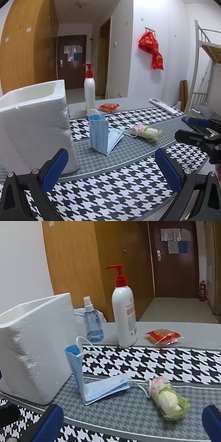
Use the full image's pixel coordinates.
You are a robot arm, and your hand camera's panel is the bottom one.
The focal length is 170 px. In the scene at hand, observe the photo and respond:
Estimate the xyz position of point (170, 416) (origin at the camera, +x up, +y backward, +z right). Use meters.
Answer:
(-0.106, -0.183, 0.074)

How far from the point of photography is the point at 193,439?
163 millimetres

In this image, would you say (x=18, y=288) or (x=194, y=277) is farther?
(x=194, y=277)

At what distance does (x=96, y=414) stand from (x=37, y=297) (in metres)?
1.507

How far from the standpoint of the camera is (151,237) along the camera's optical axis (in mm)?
3249

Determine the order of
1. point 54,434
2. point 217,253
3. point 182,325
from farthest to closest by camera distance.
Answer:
point 217,253 → point 182,325 → point 54,434

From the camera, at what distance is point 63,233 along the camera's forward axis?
4.522 ft

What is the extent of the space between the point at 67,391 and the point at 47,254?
164.2 cm

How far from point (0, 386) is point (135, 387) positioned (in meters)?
0.305

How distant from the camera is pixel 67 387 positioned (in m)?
0.315

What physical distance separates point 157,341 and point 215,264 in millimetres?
2604

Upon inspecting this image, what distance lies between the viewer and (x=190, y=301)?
10.686ft

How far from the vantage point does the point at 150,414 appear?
0.220 meters

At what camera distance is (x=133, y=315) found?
1.330 ft

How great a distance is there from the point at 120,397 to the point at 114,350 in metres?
0.163

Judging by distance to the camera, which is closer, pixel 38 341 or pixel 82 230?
pixel 38 341

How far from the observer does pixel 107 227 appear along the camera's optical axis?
4.849ft

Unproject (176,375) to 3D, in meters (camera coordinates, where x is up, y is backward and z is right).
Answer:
(-0.080, -0.287, 0.122)

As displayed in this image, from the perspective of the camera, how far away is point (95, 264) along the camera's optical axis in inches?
55.68

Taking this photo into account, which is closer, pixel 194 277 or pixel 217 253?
pixel 217 253

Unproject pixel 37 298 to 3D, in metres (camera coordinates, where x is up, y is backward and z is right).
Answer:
(0.332, -1.505, -0.702)

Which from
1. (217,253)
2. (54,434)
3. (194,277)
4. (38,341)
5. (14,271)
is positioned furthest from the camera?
(194,277)

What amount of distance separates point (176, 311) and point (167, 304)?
46.5 cm
